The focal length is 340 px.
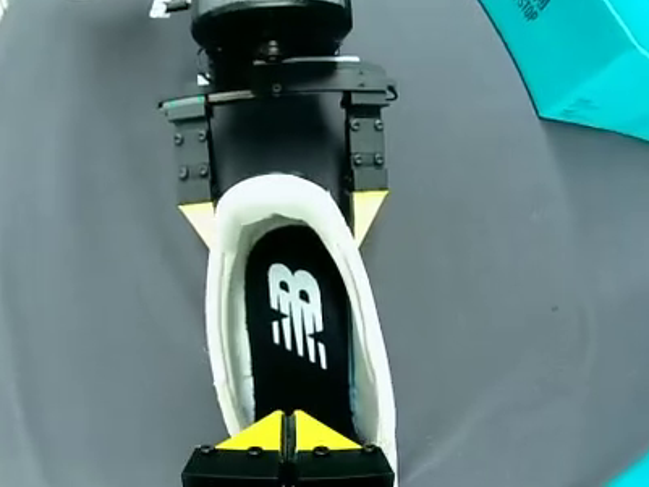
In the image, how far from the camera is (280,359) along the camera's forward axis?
6.99 inches

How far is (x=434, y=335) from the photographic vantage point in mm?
224

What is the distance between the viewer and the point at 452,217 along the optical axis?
0.782ft

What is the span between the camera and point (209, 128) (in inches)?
7.17

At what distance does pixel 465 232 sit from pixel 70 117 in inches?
13.74

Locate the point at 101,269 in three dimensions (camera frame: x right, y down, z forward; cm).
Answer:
(-16.6, 1.5, 21.4)

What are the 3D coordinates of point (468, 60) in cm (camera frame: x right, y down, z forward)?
(13.6, -17.4, 26.6)

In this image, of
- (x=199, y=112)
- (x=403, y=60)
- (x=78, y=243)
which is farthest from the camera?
(x=403, y=60)

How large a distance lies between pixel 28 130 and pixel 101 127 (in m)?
0.103

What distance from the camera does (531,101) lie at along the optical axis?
10.44 inches

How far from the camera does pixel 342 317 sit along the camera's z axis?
0.601 ft

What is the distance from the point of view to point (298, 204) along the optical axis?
0.399ft

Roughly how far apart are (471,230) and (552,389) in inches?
6.16

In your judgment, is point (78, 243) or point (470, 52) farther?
point (470, 52)

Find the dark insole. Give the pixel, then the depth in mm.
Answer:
[296,319], 182 mm

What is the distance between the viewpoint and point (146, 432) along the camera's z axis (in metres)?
0.198

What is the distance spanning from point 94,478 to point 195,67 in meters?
0.361
